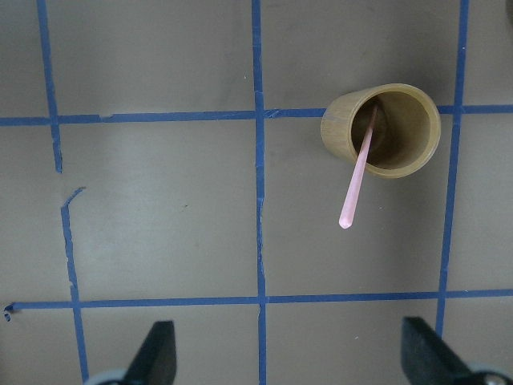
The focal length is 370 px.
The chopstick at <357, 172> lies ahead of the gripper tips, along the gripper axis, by 0.153 meters.
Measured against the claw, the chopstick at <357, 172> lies right.
